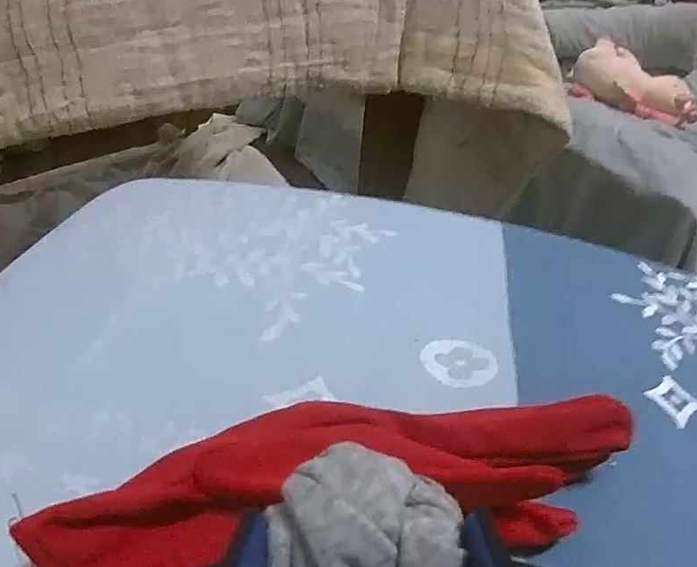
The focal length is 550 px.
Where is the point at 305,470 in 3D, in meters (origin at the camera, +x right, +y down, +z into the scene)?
(-0.010, 0.041, 0.116)

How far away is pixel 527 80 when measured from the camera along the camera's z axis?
51.1cm

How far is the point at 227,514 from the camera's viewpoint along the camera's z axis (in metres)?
0.137

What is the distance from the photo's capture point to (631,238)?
0.760 m

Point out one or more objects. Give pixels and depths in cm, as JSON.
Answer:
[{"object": "blue tablecloth", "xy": [100, 361], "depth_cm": 21.1}, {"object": "beige blanket", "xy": [206, 7], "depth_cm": 42.4}, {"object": "red glove", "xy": [247, 469], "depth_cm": 13.9}, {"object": "balled grey sock", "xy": [375, 552], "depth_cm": 10.0}]

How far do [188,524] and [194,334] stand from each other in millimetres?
108

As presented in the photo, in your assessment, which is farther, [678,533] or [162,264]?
[162,264]

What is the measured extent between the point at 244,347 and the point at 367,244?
0.107 meters

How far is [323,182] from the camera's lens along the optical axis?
1.735 meters

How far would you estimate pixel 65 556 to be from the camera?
0.368 ft

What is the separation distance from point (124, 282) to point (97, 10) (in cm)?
28.0

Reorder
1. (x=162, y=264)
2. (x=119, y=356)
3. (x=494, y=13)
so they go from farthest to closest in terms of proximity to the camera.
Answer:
(x=494, y=13)
(x=162, y=264)
(x=119, y=356)

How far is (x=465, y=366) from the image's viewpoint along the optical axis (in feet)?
0.729

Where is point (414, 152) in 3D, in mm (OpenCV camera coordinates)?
(76, -156, 631)

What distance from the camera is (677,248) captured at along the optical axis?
684 mm

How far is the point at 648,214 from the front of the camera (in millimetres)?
725

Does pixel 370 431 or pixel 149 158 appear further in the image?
pixel 149 158

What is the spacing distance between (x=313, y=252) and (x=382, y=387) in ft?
0.350
